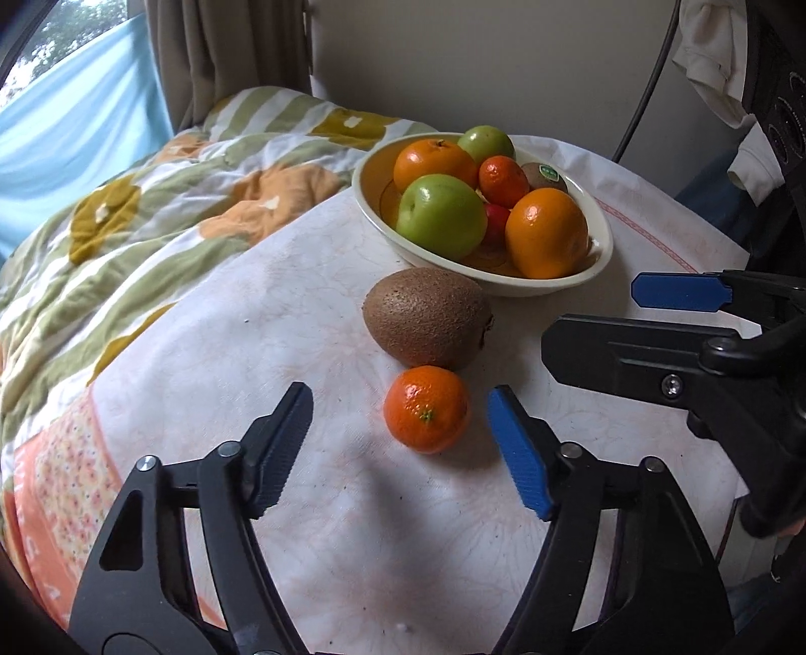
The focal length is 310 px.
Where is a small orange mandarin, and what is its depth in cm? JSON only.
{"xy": [427, 408], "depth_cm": 11.2}
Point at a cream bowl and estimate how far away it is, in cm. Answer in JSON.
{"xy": [600, 257], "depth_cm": 17.2}
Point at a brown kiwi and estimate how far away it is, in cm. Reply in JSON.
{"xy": [427, 324], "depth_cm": 13.1}
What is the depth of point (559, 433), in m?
0.136
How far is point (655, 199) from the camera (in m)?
0.244
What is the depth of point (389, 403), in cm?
12.0
